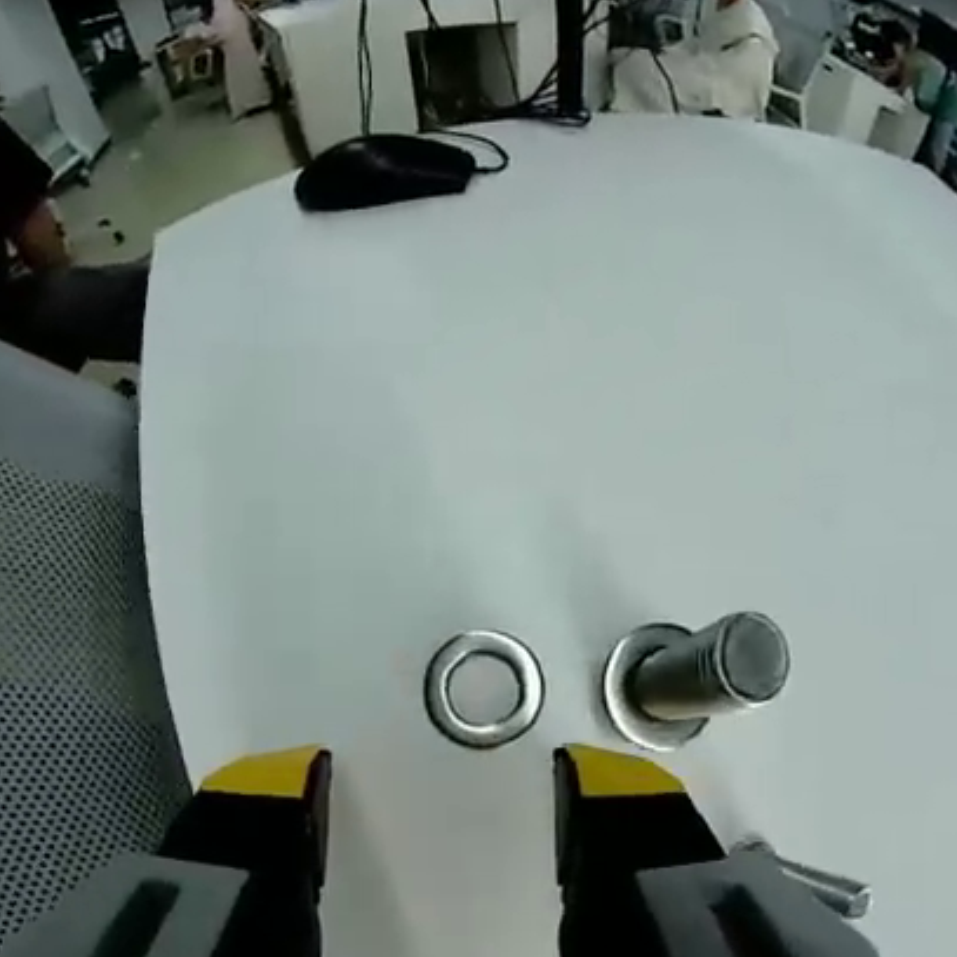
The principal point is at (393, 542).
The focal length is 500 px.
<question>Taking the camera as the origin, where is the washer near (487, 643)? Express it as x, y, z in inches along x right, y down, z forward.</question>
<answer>(0.8, 1.3, 5.9)</answer>
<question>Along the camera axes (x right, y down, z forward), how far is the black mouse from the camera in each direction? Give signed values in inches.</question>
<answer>(-1.2, -8.5, 9.3)</answer>
